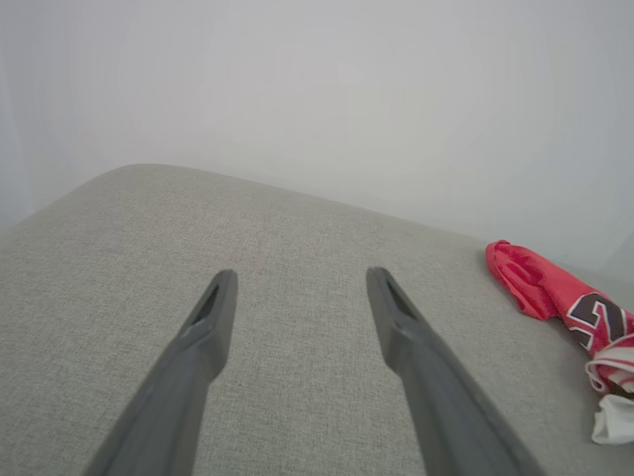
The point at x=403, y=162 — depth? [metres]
0.645 metres
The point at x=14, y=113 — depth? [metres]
0.603 metres
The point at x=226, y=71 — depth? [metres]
0.555 metres
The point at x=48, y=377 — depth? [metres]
0.200 metres
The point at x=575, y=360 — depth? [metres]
0.302 metres
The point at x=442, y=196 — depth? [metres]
0.685 metres
